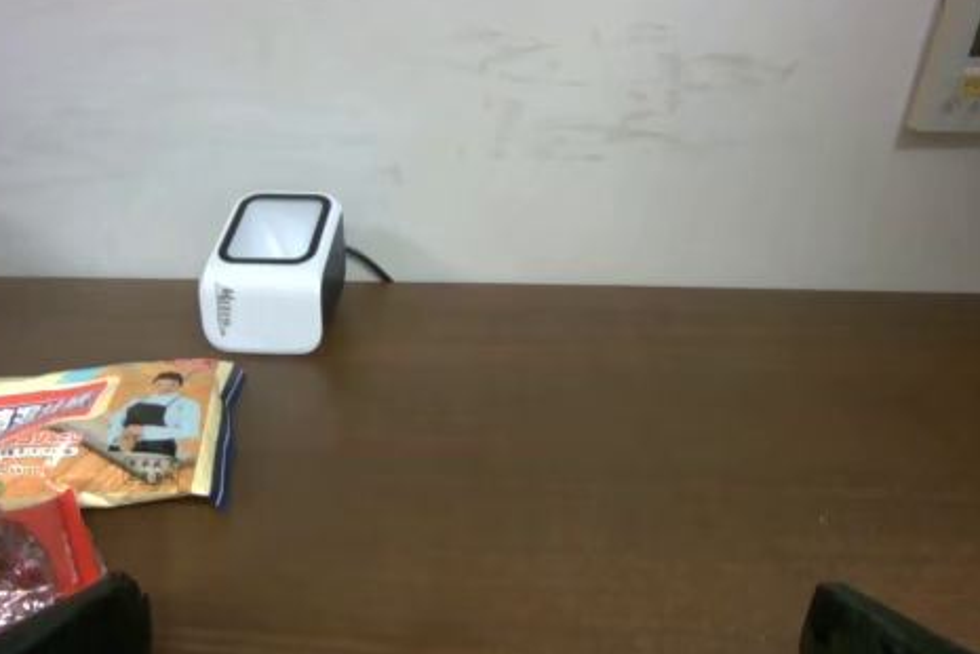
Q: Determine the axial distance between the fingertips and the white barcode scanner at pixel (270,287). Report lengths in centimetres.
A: 39.1 centimetres more.
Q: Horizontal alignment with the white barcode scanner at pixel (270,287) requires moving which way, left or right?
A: left
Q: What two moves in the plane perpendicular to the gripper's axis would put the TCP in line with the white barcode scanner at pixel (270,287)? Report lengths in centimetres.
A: Move 14.6 centimetres left and 8.2 centimetres down.
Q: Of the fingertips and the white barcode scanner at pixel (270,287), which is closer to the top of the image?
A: The white barcode scanner at pixel (270,287) is closer to the top edge than the fingertips.
